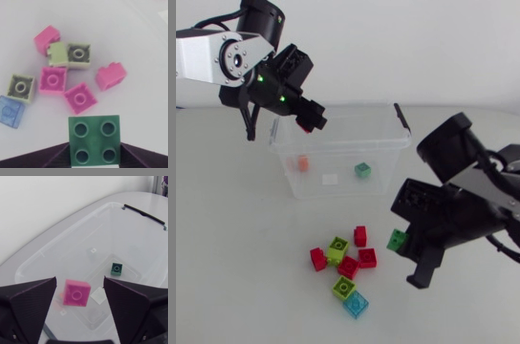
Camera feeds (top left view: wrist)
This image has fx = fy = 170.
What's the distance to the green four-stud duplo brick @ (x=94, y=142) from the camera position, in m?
0.094
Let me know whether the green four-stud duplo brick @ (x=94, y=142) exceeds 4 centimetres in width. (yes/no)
no
